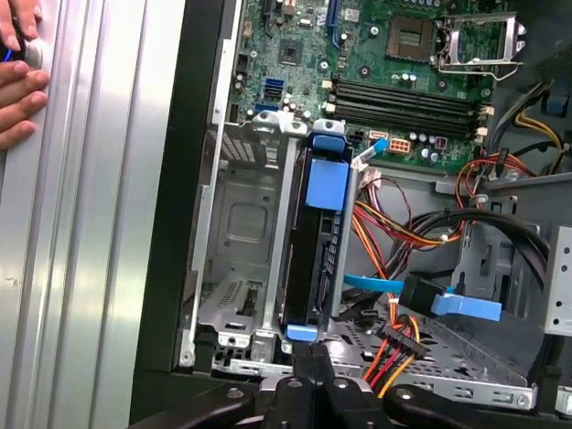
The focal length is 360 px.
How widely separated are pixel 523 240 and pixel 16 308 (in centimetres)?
44.8

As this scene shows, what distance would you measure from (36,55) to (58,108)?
0.173ft

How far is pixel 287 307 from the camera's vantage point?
0.203 m

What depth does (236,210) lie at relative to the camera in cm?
35.3

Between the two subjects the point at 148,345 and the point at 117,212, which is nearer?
the point at 148,345

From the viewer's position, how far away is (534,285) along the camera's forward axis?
0.842ft

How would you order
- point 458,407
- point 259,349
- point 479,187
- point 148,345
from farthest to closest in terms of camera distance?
1. point 479,187
2. point 259,349
3. point 148,345
4. point 458,407

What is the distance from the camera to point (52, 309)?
0.349 metres

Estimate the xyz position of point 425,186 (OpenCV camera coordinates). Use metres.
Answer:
(0.137, -0.028, 0.355)

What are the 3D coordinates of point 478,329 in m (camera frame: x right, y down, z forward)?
(0.171, 0.103, 0.317)

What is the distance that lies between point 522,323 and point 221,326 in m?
0.221

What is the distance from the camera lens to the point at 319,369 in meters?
0.126

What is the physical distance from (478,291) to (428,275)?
5.7 centimetres

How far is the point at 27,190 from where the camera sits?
346 mm

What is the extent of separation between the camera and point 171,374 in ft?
0.594

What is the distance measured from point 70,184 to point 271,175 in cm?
19.5

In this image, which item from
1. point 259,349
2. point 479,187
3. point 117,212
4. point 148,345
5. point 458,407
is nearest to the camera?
point 458,407

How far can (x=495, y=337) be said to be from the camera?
292mm

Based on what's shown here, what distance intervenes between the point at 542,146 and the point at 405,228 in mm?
193

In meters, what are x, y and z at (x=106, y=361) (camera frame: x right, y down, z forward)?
(-0.177, 0.146, 0.352)

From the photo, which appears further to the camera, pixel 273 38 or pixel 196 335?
pixel 273 38

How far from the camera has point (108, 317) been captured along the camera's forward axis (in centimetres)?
35.2

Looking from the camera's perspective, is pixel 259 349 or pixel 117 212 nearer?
pixel 259 349
